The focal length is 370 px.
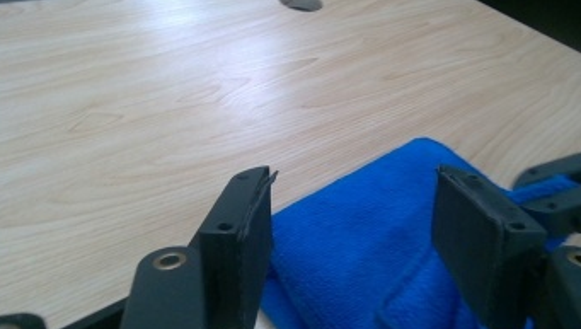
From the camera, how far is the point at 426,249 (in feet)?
0.562

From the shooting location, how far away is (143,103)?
0.875 ft

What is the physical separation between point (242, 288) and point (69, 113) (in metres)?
0.231

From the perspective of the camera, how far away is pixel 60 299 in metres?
0.169

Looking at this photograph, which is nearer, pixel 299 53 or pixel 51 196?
pixel 51 196

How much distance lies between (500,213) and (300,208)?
0.116 m

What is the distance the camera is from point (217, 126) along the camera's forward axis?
25.8 cm

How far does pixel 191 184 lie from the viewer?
0.221 meters

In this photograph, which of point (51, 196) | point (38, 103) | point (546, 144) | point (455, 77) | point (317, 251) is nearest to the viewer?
point (317, 251)

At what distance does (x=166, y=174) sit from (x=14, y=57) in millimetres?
167

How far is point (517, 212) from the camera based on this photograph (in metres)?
0.071

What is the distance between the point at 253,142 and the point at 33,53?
18.6 centimetres

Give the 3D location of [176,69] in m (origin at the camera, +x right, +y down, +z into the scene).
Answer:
(-0.089, -0.075, 0.300)

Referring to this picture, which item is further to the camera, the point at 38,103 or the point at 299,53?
the point at 299,53

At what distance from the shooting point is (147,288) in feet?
0.202

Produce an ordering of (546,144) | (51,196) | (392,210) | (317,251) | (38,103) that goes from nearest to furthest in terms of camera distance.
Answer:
(317,251)
(392,210)
(51,196)
(38,103)
(546,144)

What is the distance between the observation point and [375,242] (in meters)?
0.170

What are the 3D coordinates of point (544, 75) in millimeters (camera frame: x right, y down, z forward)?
(268, -94, 372)

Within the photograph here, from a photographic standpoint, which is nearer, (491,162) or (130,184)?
(130,184)

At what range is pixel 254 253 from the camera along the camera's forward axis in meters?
0.081

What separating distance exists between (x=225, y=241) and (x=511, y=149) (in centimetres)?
28.1

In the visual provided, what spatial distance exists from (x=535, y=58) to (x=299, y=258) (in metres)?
0.394

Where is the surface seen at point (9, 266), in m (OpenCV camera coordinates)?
(-0.129, 0.047, 0.177)
